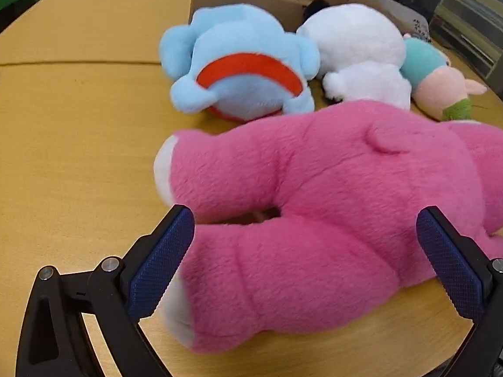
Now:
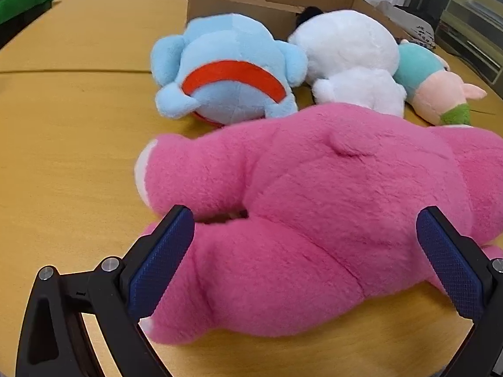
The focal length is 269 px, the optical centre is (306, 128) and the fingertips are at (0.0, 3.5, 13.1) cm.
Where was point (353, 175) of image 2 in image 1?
[396, 172]
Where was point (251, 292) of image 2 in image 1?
[301, 292]
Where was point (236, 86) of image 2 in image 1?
[255, 80]
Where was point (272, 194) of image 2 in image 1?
[314, 192]
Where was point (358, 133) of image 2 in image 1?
[395, 131]
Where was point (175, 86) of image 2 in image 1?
[189, 79]
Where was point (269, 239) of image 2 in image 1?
[314, 237]
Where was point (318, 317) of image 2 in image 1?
[363, 310]
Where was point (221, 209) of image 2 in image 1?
[251, 208]
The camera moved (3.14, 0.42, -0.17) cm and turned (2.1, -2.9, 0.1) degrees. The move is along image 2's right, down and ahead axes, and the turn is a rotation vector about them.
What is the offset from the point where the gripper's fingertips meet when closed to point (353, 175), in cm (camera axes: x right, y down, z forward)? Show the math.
In image 1: (396, 172)
Lens distortion: small
With the camera's turn undone = (396, 172) rotated by (-2.1, 2.9, -0.1) degrees = (412, 183)
Shift in x = 412 - 353 = 59 px
Pixels from centre = 412 - 306 = 106 px
Depth = (focal length * move right - pixels from centre * move ahead) / shift = (269 * 3.14 - 106 * (-0.17)) / 59 = (844.66 - (-18.02)) / 59 = 862.68 / 59 = 14.6 cm
Right of the camera = (x - centre x) * depth / focal length = (353 - 306) * 14.6 / 269 = 2.6 cm
Down from the camera = (y - centre y) * depth / focal length = (175 - 128) * 14.6 / 269 = 2.6 cm
Offset = (right, down, depth) - fingertips = (2.6, 2.6, 14.6) - (0.0, 3.5, 13.1) = (2.6, -0.9, 1.5) cm
Between the fingers? no
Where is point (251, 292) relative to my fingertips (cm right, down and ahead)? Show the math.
In image 1: (301, 292)
Lens distortion: too large to triangulate
Estimated depth ≈ 11.5 cm
Right of the camera ≈ -2.8 cm
Down from the camera ≈ 8.3 cm
Offset = (right, down, depth) - fingertips = (-2.8, 8.3, 11.5) - (0.0, 3.5, 13.1) = (-2.8, 4.8, -1.6) cm
Between the fingers? no
